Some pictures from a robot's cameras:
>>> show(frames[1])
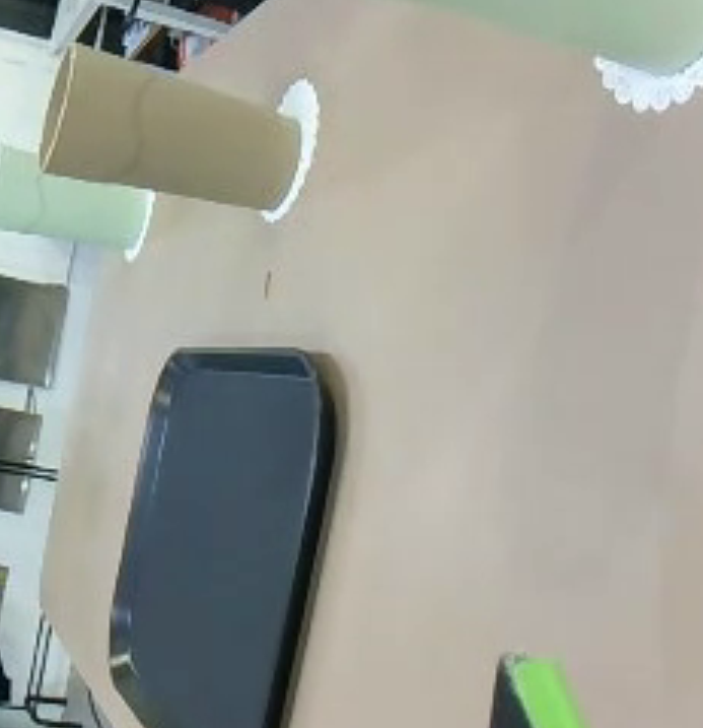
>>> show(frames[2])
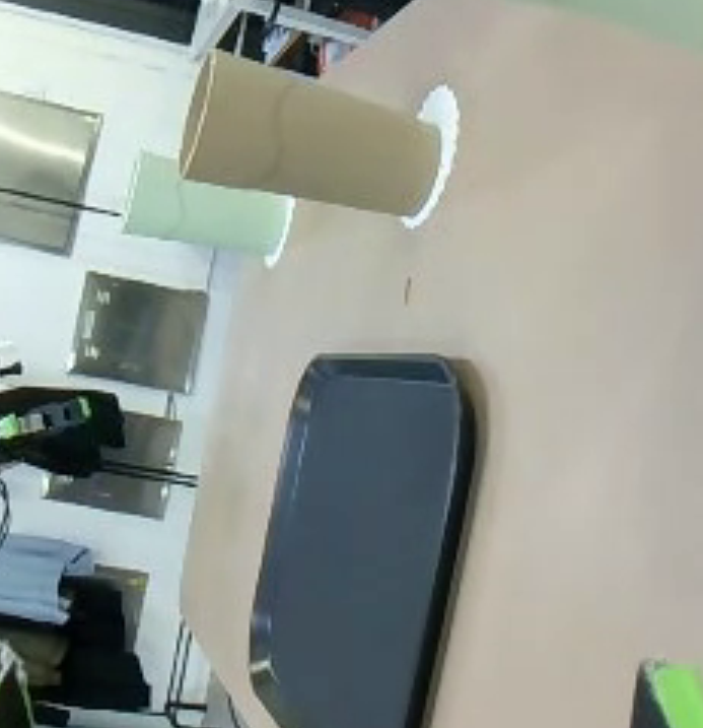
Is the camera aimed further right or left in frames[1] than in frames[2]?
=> right
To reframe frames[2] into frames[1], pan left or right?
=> right
